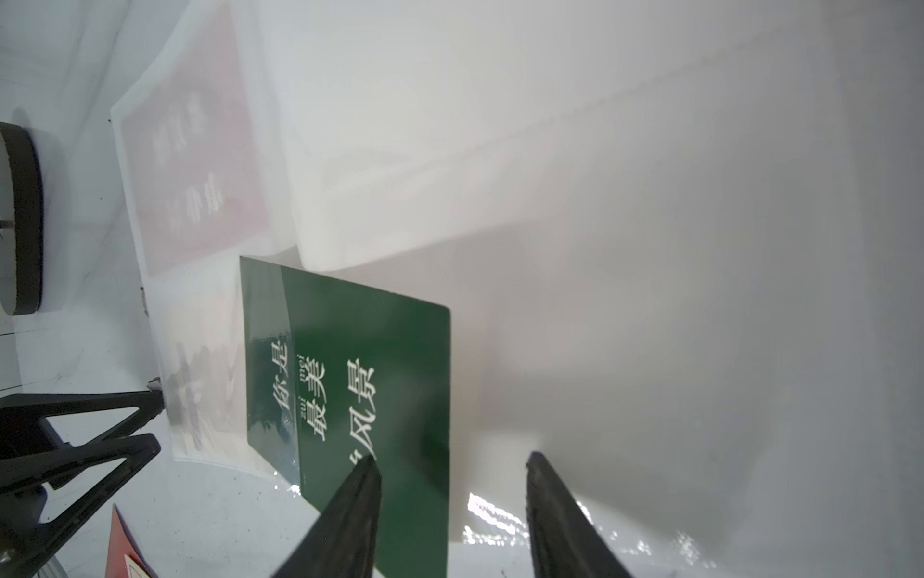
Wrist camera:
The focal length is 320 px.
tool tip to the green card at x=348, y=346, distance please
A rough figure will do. 6 centimetres
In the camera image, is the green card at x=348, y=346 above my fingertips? yes
